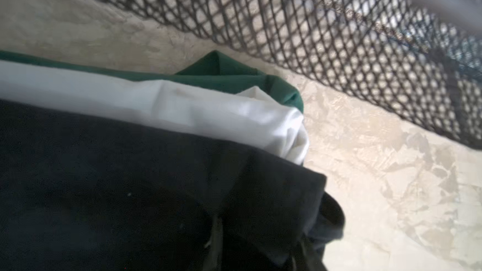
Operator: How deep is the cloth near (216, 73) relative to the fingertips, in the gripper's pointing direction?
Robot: 76 millimetres.
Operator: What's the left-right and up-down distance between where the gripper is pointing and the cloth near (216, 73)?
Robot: Left: 28 millimetres / up: 56 millimetres.
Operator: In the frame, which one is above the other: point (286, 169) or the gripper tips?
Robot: Point (286, 169).
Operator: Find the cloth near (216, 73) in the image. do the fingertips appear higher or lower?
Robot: Lower.
